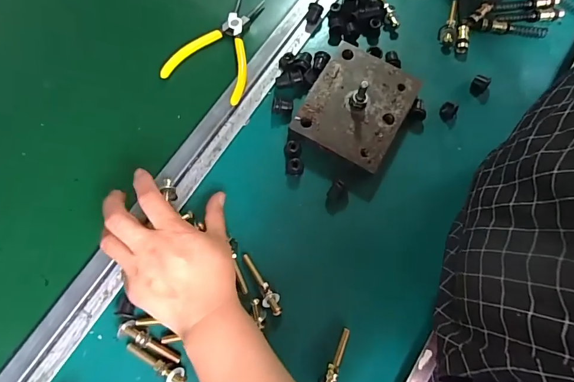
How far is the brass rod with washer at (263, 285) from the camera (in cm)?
35.1
